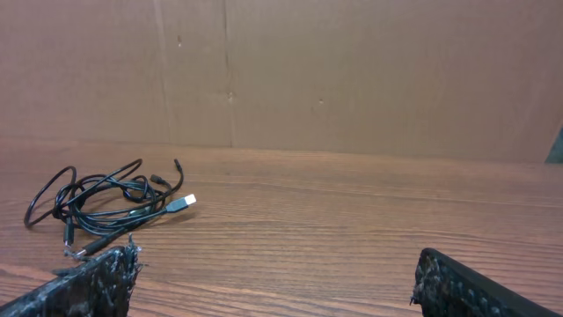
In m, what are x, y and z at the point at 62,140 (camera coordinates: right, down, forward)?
(-0.536, -0.041, 0.697)

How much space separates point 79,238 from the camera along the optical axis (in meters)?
0.375

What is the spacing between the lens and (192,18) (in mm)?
557

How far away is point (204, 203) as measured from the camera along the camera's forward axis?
451 mm

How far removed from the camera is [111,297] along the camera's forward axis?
0.268 ft

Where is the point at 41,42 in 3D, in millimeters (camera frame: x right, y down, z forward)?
(-511, -246, 609)

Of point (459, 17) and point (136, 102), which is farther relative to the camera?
point (136, 102)

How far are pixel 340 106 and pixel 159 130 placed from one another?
414mm

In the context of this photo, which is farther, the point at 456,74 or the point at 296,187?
the point at 456,74

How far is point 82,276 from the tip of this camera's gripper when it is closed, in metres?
0.055

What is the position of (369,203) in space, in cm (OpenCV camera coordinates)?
(14.4, 7.4, 45.1)

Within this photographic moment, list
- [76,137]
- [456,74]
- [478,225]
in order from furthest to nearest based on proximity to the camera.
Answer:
[76,137] → [456,74] → [478,225]

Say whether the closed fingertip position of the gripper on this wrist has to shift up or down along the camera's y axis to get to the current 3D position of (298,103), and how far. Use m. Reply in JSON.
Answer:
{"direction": "up", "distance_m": 0.147}

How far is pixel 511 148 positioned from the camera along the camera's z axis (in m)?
0.583

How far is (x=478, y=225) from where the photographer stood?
0.401 metres

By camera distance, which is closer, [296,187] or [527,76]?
[296,187]

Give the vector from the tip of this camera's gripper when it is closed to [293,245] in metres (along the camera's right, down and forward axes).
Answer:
(0.019, 0.078, 0.270)

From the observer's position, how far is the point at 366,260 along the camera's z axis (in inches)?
13.44

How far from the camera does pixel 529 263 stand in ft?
1.101

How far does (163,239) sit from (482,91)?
61.8cm

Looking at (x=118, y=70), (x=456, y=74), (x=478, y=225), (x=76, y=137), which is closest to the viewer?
(x=478, y=225)

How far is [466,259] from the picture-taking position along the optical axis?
341mm

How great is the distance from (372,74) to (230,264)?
0.437 metres

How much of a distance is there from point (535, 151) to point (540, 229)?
0.894ft

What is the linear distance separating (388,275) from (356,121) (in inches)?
13.76

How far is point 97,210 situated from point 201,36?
1.217 feet

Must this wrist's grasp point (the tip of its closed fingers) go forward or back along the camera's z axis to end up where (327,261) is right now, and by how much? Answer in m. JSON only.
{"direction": "forward", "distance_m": 0.247}
